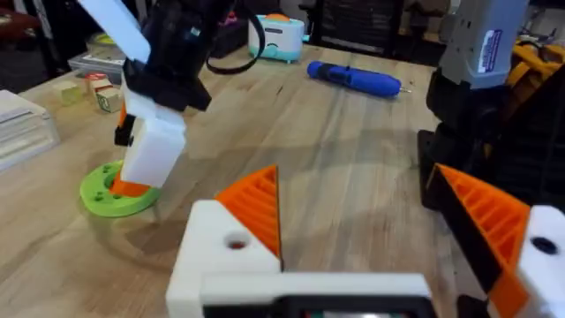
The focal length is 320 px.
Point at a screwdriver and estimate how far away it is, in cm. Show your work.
Position in the image: (373, 83)
Opposite edges: (308, 70), (410, 91)
Apparent size = √((410 − 308)² + (91 − 70)²) = 104 px
True size ≈ 23.6 cm
Depth = focal length × true size ÷ apparent size = 320 × 23.6 ÷ 104 = 72.6 cm
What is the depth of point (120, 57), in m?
0.64
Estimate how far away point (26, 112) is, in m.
0.44
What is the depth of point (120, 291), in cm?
29.5
